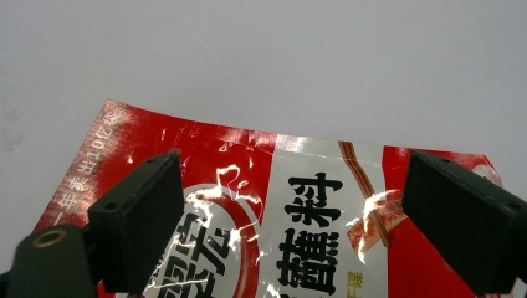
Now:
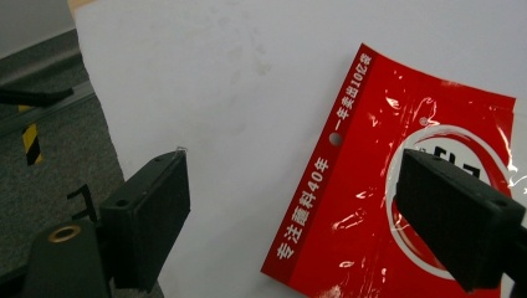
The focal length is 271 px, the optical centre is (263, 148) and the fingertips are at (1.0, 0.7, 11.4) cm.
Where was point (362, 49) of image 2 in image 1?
[106, 107]
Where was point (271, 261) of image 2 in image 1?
out of view
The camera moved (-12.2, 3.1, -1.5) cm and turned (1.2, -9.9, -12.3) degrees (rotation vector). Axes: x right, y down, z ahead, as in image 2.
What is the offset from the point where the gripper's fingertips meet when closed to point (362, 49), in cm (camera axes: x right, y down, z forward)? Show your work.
Same point in image 1: (106, 107)
Lens distortion: small
With the camera's turn undone = (106, 107) rotated by (-1.2, 9.9, 12.3) degrees = (174, 90)
Shift in x = 174 − 362 = -188 px
Pixels from centre = 174 − 263 = -89 px
Depth = (focal length × move right − pixels from centre × move ahead) ÷ shift = (271 × (-12.2) − (-89) × (-1.5)) ÷ (-188) = (-3306.2 − 133.5) ÷ (-188) = -3439.7 ÷ (-188) = 18.3 cm
Right of the camera = (x − centre x) × depth ÷ focal length = (362 − 263) × 18.3 ÷ 271 = 6.7 cm
Down from the camera = (y − centre y) × depth ÷ focal length = (49 − 148) × 18.3 ÷ 271 = -6.7 cm
Offset = (right, down, depth) − fingertips = (6.7, -6.7, 18.3) − (1.0, 0.7, 11.4) = (5.7, -7.4, 6.9) cm
If I closed now, would that point be between the fingertips? no
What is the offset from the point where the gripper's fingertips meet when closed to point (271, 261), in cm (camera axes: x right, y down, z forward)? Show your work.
Same point in image 1: out of view, so can't triangulate
Depth ≈ 12.7 cm
Right of the camera = (x − centre x) × depth ÷ focal length = (271 − 263) × 12.7 ÷ 271 = 0.4 cm
Down from the camera = (y − centre y) × depth ÷ focal length = (261 − 148) × 12.7 ÷ 271 = 5.3 cm
Offset = (right, down, depth) − fingertips = (0.4, 5.3, 12.7) − (1.0, 0.7, 11.4) = (-0.6, 4.6, 1.3) cm
If I closed now, would that point be between the fingertips? no
